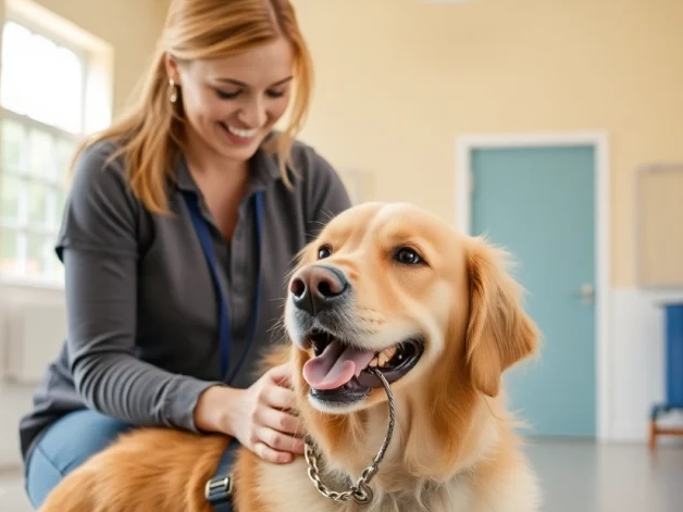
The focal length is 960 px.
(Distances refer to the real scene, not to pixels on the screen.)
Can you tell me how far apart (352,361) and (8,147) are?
17.9ft

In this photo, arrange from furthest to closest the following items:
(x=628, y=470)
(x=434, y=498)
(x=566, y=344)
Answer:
(x=566, y=344) → (x=628, y=470) → (x=434, y=498)

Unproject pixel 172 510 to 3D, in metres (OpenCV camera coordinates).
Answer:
(-0.25, 0.38, 1.45)

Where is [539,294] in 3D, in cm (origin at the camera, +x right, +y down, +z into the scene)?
(166, 32, 800)

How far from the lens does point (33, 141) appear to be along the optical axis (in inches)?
257

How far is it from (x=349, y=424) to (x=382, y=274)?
225mm

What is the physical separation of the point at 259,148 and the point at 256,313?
14.6 inches

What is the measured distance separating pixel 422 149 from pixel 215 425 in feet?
22.7

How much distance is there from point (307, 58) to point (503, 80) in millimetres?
6412

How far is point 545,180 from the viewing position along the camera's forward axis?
808 cm

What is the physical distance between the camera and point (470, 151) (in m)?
8.22

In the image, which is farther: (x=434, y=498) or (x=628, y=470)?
(x=628, y=470)

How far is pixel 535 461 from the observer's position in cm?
591

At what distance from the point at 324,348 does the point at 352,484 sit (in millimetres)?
203

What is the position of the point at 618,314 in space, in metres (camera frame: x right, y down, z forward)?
(2.28, 0.48, 7.86)

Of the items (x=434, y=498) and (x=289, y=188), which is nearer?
(x=434, y=498)

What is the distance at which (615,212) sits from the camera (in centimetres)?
795

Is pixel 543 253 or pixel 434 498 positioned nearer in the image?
pixel 434 498

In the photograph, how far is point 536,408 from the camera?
7925 mm

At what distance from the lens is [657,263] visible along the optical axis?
7839 millimetres

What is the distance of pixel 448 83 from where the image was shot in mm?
8298

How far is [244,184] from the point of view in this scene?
81.5 inches

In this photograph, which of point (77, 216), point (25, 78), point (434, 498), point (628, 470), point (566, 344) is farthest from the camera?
point (566, 344)
